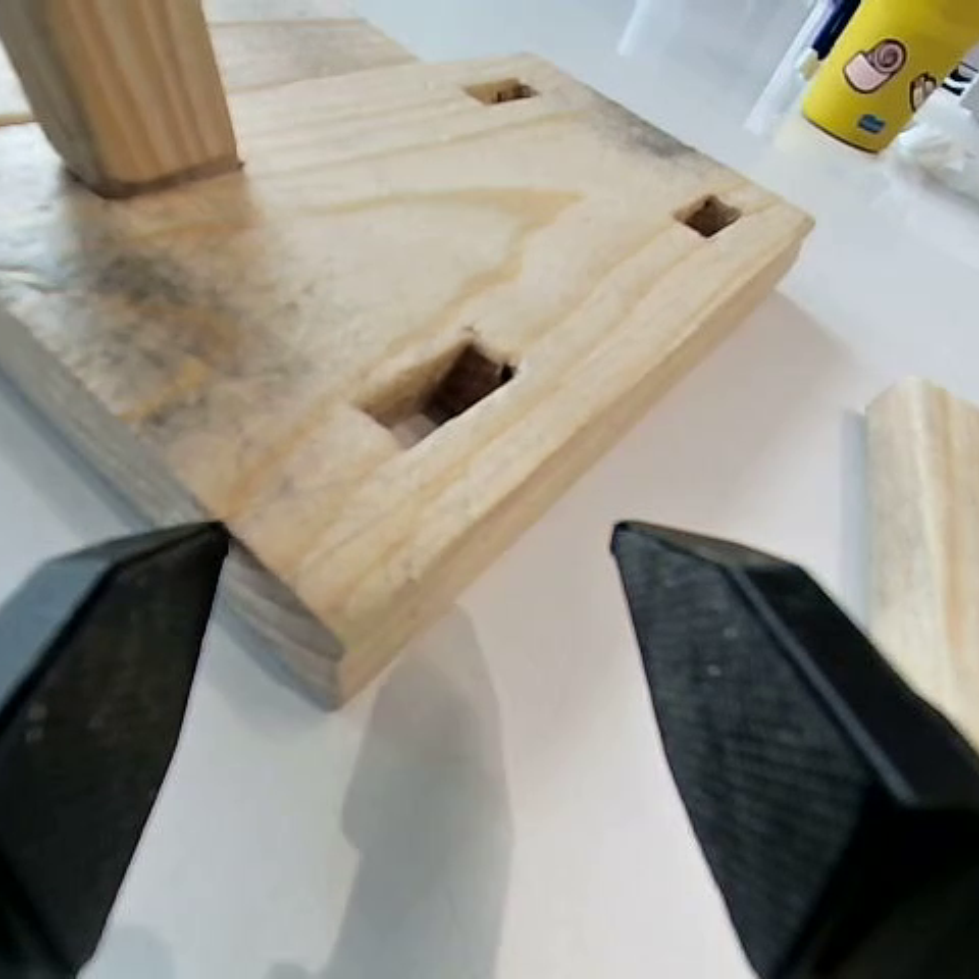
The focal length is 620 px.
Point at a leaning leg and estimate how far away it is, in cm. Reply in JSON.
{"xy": [117, 92], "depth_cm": 11.4}
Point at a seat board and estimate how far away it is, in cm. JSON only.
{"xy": [413, 245], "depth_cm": 14.2}
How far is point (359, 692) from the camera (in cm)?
10.9
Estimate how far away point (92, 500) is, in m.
0.116
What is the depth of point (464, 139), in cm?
18.2
